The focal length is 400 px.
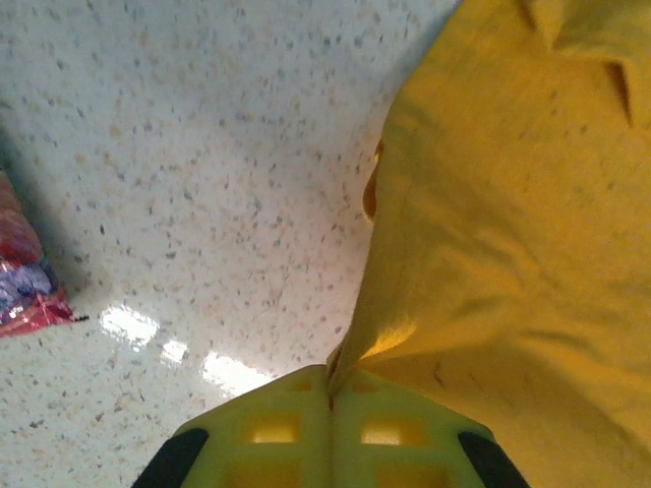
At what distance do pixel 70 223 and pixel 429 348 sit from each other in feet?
0.532

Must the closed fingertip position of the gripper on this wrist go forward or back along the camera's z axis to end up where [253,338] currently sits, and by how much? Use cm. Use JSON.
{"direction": "forward", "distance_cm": 8.3}

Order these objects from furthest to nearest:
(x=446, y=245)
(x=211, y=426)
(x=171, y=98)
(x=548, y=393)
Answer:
(x=548, y=393), (x=446, y=245), (x=171, y=98), (x=211, y=426)

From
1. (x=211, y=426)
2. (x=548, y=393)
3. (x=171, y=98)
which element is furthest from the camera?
(x=548, y=393)

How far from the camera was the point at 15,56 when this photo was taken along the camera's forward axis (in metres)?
0.143

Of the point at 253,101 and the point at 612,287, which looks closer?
the point at 253,101

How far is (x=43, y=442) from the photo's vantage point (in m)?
0.174

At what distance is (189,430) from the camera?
6.4cm

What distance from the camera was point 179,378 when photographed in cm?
17.6

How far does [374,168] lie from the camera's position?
6.54 inches

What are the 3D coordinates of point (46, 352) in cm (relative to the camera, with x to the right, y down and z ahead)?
(-11.8, 4.6, 16.6)

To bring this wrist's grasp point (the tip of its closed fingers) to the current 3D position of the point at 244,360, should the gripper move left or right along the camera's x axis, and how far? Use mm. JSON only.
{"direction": "left", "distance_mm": 38}

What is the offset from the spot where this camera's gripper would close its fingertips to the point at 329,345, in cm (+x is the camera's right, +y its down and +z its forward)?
(0.0, 1.2, 8.7)

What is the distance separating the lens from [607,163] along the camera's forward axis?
0.177 meters

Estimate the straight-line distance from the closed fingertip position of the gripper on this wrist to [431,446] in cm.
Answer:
3.7

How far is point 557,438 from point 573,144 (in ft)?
0.482

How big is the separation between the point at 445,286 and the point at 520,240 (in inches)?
1.62

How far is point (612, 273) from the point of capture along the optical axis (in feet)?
0.619

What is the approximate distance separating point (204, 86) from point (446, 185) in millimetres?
106

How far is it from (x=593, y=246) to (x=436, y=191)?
0.083m

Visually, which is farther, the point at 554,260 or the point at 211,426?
the point at 554,260

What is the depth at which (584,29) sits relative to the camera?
0.522 feet

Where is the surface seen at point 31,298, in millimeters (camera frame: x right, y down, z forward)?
(-108, 20, 144)

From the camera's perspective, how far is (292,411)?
0.071m

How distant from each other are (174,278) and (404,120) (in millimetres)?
116

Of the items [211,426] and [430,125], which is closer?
[211,426]

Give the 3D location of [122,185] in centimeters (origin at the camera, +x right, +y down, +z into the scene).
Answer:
(-8.1, -2.3, 15.6)
